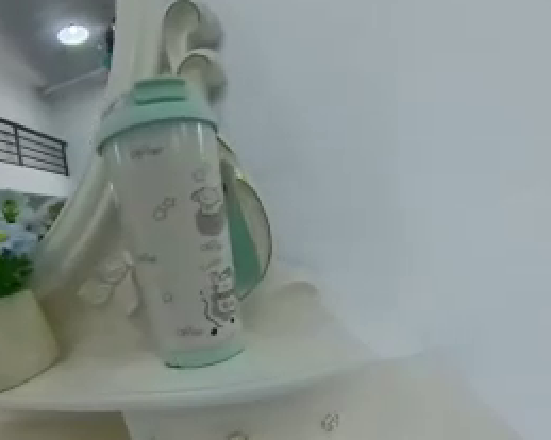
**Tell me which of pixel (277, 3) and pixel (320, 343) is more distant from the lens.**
Pixel (277, 3)

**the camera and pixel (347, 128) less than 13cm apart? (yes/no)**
No

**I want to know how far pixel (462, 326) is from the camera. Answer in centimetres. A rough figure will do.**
About 33cm

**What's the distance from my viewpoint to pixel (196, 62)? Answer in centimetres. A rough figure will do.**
About 29cm

